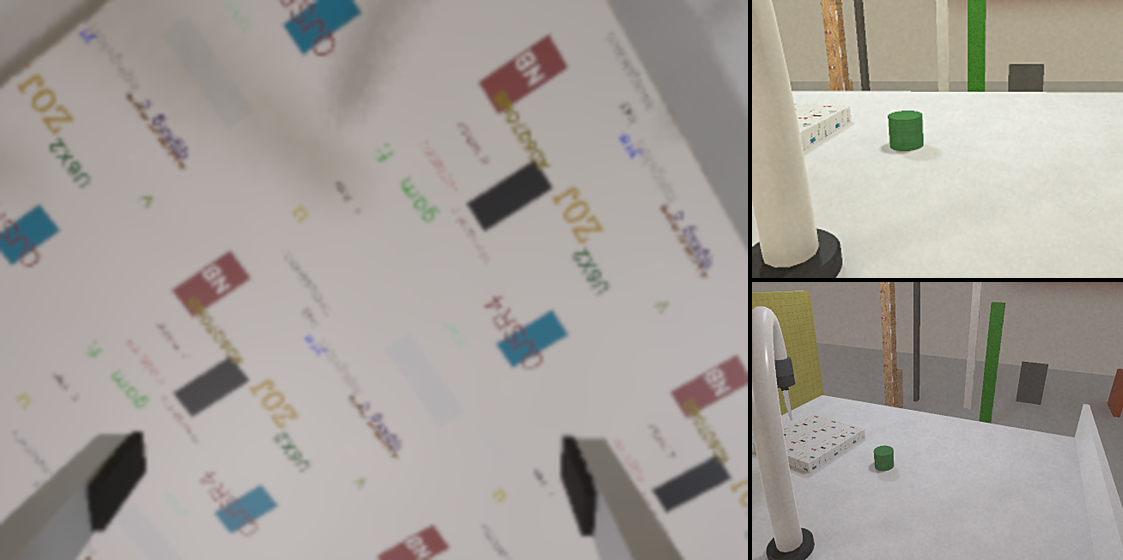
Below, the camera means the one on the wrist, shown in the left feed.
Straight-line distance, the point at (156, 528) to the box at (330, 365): 68 millimeters.
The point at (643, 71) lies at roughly 168 millimeters from the camera.
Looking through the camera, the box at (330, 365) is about 193 millimeters away.
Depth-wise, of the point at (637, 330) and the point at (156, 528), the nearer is the point at (637, 330).
